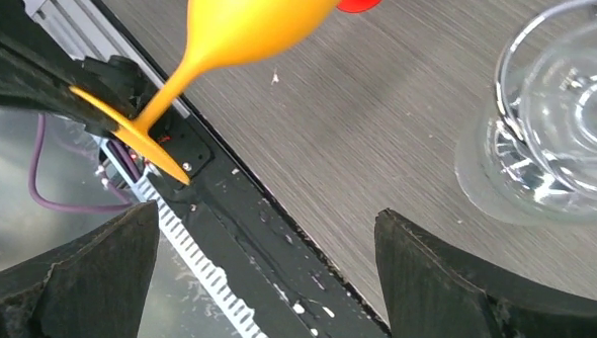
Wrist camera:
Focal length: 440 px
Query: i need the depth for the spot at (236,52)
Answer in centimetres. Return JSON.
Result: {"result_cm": 23}
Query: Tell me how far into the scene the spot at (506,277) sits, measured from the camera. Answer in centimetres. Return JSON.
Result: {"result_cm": 9}
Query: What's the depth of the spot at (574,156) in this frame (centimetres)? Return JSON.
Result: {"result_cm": 14}
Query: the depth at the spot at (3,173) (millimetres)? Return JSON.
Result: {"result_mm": 640}
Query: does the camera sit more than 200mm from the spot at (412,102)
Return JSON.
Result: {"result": true}
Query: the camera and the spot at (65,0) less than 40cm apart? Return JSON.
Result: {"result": false}
